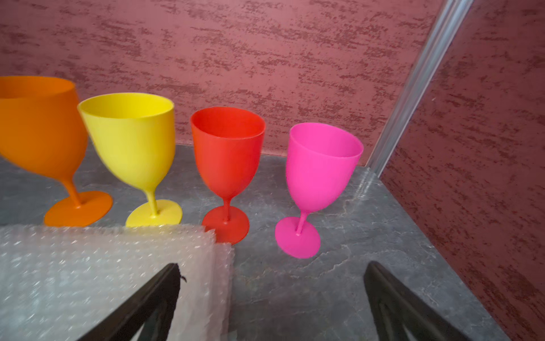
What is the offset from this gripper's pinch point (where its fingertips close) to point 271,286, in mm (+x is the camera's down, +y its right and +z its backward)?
(92, 3, -149)

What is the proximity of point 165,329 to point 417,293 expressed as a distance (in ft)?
1.08

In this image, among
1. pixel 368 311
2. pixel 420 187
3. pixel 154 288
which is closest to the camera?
pixel 154 288

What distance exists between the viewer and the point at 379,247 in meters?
0.32

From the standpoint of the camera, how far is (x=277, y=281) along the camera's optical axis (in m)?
0.25

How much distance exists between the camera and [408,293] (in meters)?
0.07

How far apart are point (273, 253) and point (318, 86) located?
0.36 meters

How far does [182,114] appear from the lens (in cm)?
46.9

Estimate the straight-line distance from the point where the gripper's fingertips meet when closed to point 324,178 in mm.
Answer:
129

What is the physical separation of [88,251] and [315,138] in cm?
29.8

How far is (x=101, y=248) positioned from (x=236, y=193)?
6.39 inches

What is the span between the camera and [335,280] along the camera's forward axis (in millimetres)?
264

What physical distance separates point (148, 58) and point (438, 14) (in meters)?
0.62

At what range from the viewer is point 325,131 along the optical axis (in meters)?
0.26

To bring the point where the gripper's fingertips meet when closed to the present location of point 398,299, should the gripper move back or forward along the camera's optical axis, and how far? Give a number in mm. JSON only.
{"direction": "back", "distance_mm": 23}

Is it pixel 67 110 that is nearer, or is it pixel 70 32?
pixel 67 110

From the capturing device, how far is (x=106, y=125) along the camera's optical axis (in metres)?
0.18

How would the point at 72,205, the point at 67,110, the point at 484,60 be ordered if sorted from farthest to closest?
the point at 484,60
the point at 72,205
the point at 67,110

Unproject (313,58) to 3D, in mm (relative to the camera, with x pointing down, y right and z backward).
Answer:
(-223, 98, -421)

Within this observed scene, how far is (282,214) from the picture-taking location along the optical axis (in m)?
0.35

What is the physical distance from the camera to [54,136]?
0.676ft

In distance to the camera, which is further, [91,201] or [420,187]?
[420,187]

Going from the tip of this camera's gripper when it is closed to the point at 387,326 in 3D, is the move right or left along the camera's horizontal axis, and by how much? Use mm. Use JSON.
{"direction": "right", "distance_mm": 47}

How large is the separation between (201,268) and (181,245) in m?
0.04

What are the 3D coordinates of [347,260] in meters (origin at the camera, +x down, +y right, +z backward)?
(0.133, 0.121, -0.293)

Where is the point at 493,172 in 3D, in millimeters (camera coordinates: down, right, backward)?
(9, 366, -310)

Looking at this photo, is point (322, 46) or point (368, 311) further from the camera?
point (322, 46)
